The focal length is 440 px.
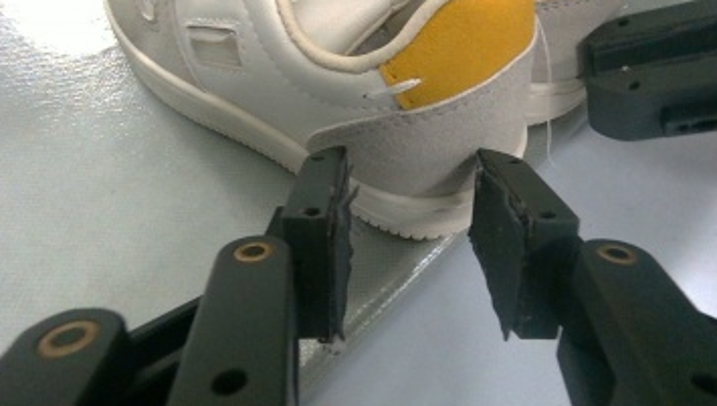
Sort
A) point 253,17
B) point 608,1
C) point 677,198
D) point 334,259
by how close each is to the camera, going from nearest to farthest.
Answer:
1. point 334,259
2. point 253,17
3. point 608,1
4. point 677,198

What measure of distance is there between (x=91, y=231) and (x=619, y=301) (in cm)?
13.9

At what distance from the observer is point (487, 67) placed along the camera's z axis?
0.100 meters

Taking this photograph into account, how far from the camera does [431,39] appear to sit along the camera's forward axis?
0.094 m

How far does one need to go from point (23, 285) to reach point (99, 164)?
0.042 m

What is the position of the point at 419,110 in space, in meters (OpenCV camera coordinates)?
(0.015, -0.022, 0.103)

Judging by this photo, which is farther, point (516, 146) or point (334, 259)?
point (516, 146)

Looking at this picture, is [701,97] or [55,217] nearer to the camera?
[701,97]

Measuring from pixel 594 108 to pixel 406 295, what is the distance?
0.261 feet

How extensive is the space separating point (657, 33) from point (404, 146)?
3.55 inches

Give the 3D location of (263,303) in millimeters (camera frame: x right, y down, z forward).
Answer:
(-13, 15, 64)

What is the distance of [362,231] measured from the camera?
0.453 feet

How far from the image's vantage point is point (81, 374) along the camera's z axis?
0.179 feet

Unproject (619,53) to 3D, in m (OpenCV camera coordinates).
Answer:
(0.083, -0.048, 0.133)

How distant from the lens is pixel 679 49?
0.420 feet

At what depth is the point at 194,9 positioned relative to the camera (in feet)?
0.393

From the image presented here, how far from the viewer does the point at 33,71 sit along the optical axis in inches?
6.48

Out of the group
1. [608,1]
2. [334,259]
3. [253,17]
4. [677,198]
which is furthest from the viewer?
[677,198]

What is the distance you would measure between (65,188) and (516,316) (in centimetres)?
13.8

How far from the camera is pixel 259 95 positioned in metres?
0.124

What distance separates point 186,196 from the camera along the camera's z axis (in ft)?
0.467

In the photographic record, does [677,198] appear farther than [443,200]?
Yes

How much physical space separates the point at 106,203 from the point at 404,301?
3.83 inches
